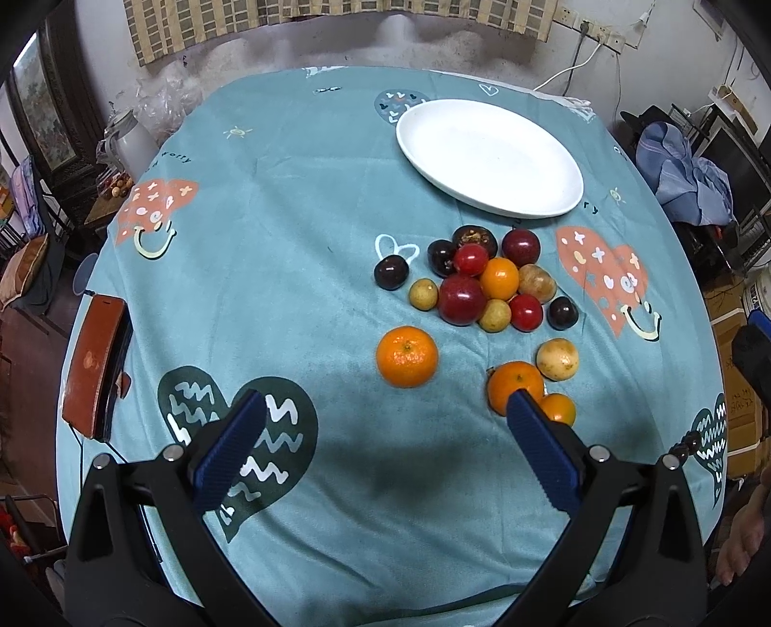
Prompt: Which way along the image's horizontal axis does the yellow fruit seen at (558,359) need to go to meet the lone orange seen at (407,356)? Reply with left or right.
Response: left

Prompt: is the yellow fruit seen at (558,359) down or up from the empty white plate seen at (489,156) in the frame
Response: down

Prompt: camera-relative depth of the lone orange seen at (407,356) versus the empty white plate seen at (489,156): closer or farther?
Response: closer

